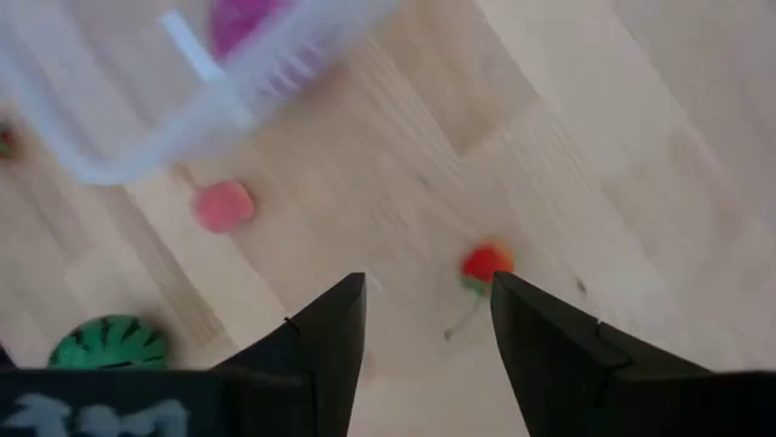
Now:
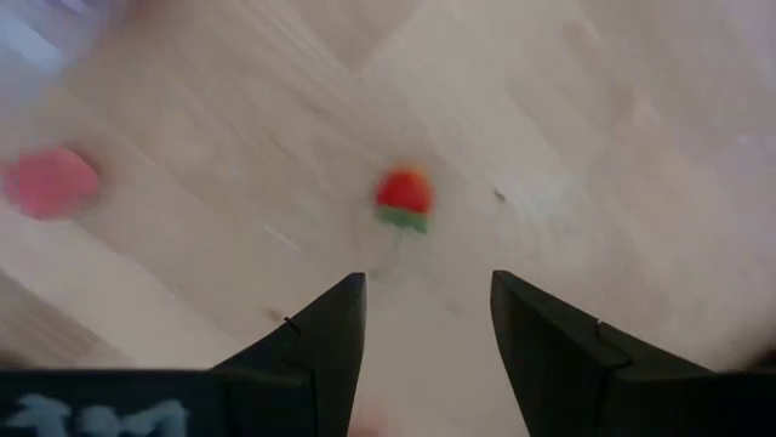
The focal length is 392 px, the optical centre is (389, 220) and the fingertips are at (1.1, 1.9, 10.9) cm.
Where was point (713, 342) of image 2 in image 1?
out of view
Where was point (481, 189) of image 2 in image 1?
[565, 277]
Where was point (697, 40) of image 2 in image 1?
out of view
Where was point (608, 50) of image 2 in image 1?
[726, 171]
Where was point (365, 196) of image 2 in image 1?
[453, 263]
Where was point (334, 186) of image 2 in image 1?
[428, 249]
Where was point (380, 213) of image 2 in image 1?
[463, 279]
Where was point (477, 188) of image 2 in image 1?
[560, 275]
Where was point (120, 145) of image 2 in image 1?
[275, 187]
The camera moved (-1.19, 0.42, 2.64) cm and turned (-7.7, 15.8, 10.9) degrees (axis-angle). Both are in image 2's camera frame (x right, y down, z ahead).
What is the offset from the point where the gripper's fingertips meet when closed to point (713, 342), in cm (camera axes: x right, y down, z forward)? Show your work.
Match in image 1: out of view, so can't triangulate
Depth ≈ 24.0 cm
Right of the camera ≈ 20.1 cm
Down from the camera ≈ 7.6 cm
Offset = (right, down, depth) - fingertips = (20.1, 7.6, 24.0) - (1.1, 1.9, 10.9) = (19.0, 5.7, 13.1) cm
Between the fingers? no
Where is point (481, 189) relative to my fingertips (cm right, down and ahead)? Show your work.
Match in image 1: (565, 277)
Lens distortion: small
Corrected for the turn = (565, 277) rotated by (7.7, -15.8, -10.9) degrees = (449, 200)
Parallax in x = 449 - 481 = -32 px
Pixels from centre = 449 - 389 = 60 px
Depth = (focal length * move right - pixels from centre * move ahead) / parallax = (392 * (-1.19) - 60 * 2.64) / (-32) = (-466.48 - 158.4) / (-32) = -624.88 / (-32) = 19.5 cm
Right of the camera = (x - centre x) * depth / focal length = (481 - 389) * 19.5 / 392 = 4.6 cm
Down from the camera = (y - centre y) * depth / focal length = (189 - 220) * 19.5 / 392 = -1.5 cm
Offset = (right, down, depth) - fingertips = (4.6, -1.5, 19.5) - (1.1, 1.9, 10.9) = (3.5, -3.4, 8.6) cm
Between the fingers? no
